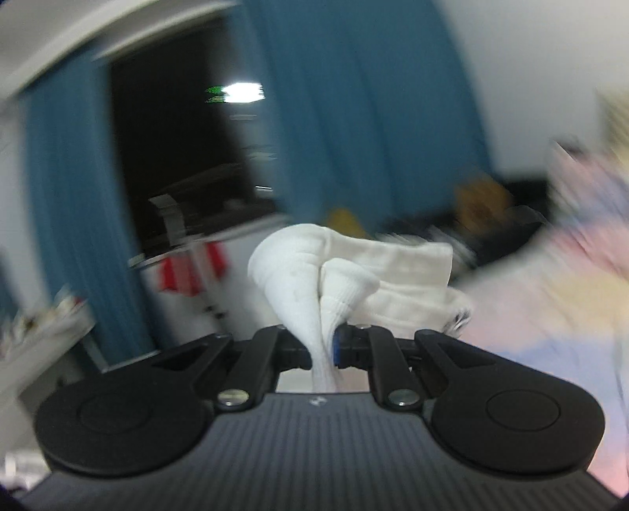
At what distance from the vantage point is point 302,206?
159.2 cm

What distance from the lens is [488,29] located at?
122.2 cm

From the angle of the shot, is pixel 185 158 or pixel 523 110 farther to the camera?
pixel 185 158

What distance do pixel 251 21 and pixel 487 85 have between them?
62.52 inches

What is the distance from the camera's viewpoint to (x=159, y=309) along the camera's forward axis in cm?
163.5

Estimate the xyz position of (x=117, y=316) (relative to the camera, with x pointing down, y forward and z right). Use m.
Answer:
(0.444, 1.547, -1.346)

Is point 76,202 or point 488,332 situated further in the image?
point 76,202

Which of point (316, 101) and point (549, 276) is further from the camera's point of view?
point (316, 101)

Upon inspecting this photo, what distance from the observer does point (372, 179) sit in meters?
1.693

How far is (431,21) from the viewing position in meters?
1.515

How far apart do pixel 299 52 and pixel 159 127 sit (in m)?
1.038

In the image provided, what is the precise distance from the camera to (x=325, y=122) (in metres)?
1.592

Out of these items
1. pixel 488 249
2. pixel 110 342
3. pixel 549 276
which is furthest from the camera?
pixel 110 342

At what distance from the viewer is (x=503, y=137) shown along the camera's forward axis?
1.602 metres

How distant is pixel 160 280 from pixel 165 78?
4.521 feet

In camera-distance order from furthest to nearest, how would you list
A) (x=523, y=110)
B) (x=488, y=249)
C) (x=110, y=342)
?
(x=110, y=342), (x=523, y=110), (x=488, y=249)

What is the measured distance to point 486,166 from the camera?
1.792m

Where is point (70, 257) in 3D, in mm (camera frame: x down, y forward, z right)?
(61, 1451, -1729)

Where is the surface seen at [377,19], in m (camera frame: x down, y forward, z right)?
(-1.528, 1.485, 0.367)

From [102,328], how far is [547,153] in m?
3.048

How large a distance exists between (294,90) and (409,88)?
732mm

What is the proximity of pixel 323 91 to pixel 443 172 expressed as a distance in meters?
0.915

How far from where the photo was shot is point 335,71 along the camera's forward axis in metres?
1.532
